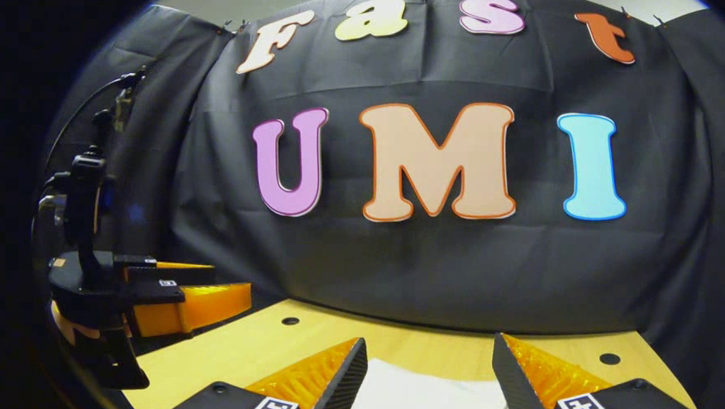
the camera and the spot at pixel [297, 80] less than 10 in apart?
no
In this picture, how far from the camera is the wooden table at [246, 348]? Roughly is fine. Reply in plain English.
Around 20 in.
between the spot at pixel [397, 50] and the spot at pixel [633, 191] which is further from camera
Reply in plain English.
Probably the spot at pixel [397, 50].
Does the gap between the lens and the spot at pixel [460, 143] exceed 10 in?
yes
